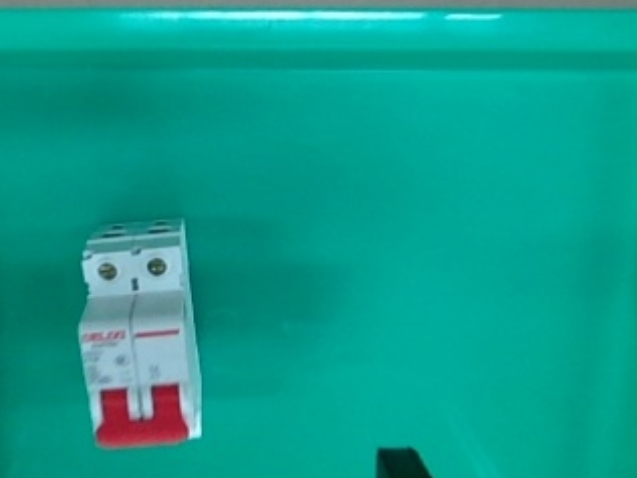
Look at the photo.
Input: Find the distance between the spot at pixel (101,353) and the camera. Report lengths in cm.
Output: roughly 25.5cm
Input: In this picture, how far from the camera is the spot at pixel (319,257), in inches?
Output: roughly 12.7in
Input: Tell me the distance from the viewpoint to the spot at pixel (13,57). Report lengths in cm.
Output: roughly 27.0cm
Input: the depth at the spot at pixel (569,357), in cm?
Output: roughly 35.4cm
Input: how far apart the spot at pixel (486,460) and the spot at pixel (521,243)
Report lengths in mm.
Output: roughly 101mm
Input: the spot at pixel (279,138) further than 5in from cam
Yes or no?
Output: yes
